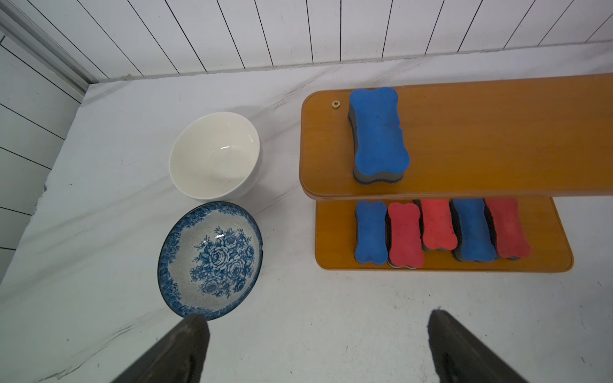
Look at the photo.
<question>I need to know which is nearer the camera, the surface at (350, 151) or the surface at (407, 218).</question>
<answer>the surface at (350, 151)</answer>
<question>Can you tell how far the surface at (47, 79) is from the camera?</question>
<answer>42.4cm</answer>
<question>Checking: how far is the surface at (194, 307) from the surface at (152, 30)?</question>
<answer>42.3cm</answer>
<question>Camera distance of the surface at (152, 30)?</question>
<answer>39.8cm</answer>
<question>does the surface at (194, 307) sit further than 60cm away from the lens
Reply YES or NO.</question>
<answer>NO</answer>
